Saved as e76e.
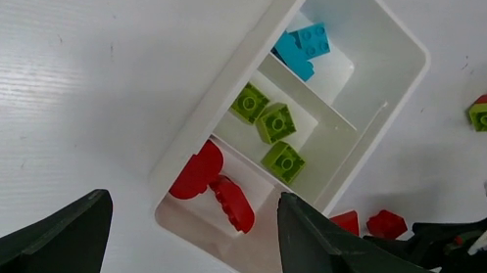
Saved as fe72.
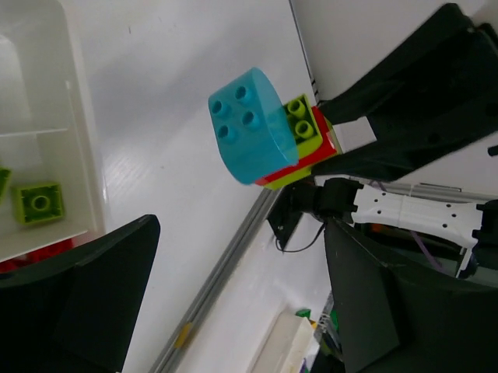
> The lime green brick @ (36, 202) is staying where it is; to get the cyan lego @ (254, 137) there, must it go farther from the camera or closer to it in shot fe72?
farther
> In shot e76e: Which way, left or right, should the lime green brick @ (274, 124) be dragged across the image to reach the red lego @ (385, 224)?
right
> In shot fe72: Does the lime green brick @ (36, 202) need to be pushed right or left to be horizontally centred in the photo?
right
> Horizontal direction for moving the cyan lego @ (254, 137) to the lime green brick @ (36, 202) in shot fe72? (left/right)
left
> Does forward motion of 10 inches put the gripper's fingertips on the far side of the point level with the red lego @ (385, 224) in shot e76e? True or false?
true
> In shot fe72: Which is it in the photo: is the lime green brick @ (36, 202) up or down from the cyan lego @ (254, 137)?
down
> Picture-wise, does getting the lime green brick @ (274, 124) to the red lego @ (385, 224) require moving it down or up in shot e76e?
down
